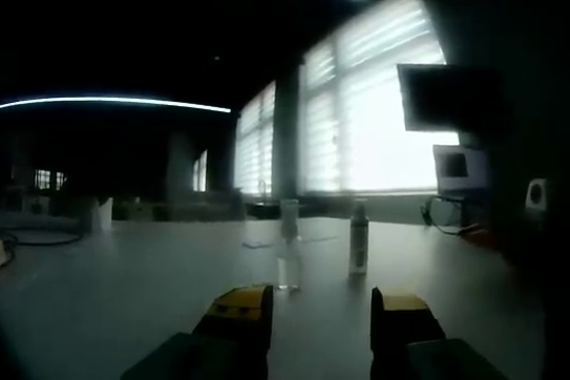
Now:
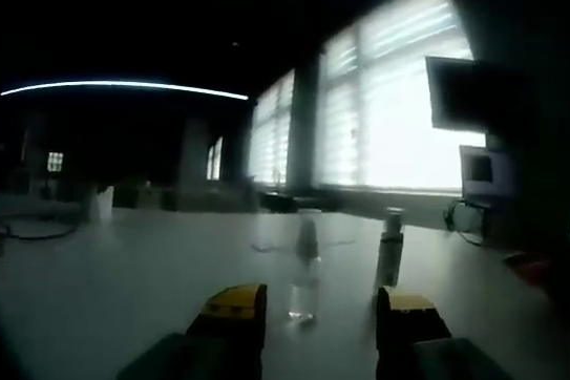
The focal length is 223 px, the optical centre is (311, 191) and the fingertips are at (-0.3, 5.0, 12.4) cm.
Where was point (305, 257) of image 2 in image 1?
[287, 237]
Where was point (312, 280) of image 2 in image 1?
[295, 256]
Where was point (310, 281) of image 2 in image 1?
[293, 256]
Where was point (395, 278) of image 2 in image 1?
[365, 255]
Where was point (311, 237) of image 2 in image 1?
[291, 221]
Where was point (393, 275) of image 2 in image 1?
[363, 253]
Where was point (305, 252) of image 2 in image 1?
[287, 233]
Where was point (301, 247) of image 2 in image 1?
[284, 230]
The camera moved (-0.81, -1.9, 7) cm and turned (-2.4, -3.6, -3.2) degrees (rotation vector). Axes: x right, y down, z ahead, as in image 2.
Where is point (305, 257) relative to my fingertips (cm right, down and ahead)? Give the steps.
Match in image 1: (287, 237)
Lens distortion: small
Without the rotation = (287, 237) rotated by (2.4, 3.6, 3.2) degrees = (299, 226)
Disparity in y = 226 - 257 = -31 px
Pixels from centre = 226 - 191 = 35 px
Depth = (focal length * move down - pixels from centre * move ahead) / disparity = (223 * (-1.9) - 35 * 7) / (-31) = (-423.7 - 245) / (-31) = -668.7 / (-31) = 21.6 cm
Right of the camera = (x - centre x) * depth / focal length = (305 - 311) * 21.6 / 223 = -0.6 cm
Down from the camera = (y - centre y) * depth / focal length = (257 - 191) * 21.6 / 223 = 6.4 cm
Offset = (right, down, depth) - fingertips = (-0.6, 6.4, 21.6) - (-0.3, 5.0, 12.4) = (-0.3, 1.4, 9.2) cm
Would the fingertips close on that exact spot? no
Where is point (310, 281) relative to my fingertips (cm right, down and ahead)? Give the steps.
Match in image 1: (293, 256)
Lens distortion: small
Without the rotation = (293, 256) rotated by (2.4, 3.6, 3.2) degrees = (304, 245)
Disparity in y = 245 - 281 = -36 px
Pixels from centre = 245 - 191 = 54 px
Depth = (focal length * move down - pixels from centre * move ahead) / disparity = (223 * (-1.9) - 54 * 7) / (-36) = (-423.7 - 378) / (-36) = -801.7 / (-36) = 22.3 cm
Right of the camera ≈ -0.1 cm
Down from the camera ≈ 9.5 cm
Offset = (right, down, depth) - fingertips = (-0.1, 9.5, 22.3) - (-0.3, 5.0, 12.4) = (0.2, 4.5, 9.9) cm
Would the fingertips close on that exact spot? no
